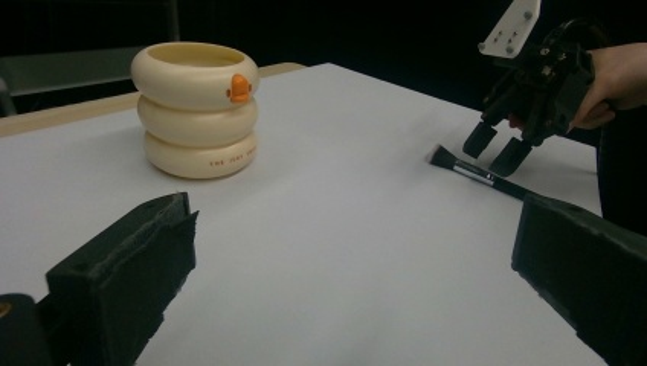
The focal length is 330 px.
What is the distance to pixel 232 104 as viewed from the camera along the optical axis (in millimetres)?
268

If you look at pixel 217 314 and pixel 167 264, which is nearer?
pixel 167 264

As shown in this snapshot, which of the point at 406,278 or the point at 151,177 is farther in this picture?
the point at 151,177

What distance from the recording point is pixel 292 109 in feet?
1.53

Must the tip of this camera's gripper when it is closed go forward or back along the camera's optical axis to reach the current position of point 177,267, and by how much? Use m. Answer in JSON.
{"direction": "back", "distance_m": 0.036}

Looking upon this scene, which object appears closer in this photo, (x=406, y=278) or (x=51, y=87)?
(x=406, y=278)

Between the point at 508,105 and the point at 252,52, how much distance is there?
1438 millimetres

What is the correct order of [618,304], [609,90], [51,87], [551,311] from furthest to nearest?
[51,87] → [609,90] → [551,311] → [618,304]

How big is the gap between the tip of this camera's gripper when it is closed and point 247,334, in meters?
0.12

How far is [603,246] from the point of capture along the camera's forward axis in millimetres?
65

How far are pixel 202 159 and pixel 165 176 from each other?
44 mm

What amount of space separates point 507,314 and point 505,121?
1.348 ft

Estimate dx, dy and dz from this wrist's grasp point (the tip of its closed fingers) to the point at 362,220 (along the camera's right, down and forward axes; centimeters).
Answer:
(2.4, 2.5, 17.5)

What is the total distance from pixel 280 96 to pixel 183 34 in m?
1.92

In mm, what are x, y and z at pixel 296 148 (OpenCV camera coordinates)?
(-30, -39, 376)

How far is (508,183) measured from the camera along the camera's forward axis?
36.3cm

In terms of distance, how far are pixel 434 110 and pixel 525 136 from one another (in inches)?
9.58

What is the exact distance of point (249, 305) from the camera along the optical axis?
0.20m

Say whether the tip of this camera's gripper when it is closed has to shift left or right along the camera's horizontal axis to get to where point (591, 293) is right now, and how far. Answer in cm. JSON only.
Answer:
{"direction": "right", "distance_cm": 4.6}

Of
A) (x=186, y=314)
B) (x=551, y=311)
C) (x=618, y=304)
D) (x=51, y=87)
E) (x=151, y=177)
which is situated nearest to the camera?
(x=618, y=304)

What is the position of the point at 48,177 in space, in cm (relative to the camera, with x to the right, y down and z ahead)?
(-22.8, -0.5, 27.2)

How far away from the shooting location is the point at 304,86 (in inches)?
21.76

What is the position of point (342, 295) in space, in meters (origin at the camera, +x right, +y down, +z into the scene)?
(0.013, 0.075, 0.221)

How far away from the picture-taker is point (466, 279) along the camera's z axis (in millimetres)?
250

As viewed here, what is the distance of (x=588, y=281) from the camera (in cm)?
6.8

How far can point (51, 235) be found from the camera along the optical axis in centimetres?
22.5

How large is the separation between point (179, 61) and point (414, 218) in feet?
0.86
